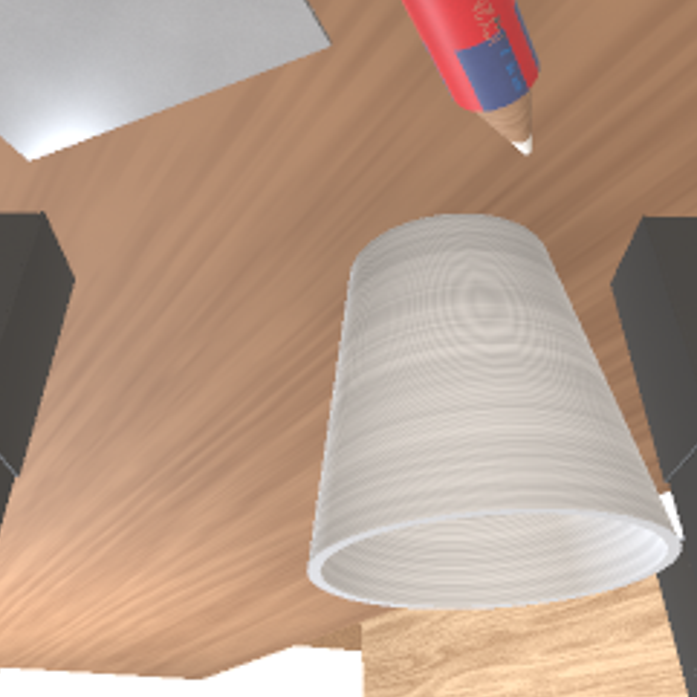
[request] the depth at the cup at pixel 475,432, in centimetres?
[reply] 16.2cm.
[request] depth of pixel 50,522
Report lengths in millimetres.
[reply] 418mm.
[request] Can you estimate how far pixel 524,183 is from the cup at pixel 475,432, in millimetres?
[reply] 68mm.
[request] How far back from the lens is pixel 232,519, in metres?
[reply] 0.423m.
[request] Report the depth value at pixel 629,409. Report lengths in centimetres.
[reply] 31.6cm.
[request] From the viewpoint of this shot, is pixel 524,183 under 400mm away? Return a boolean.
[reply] True
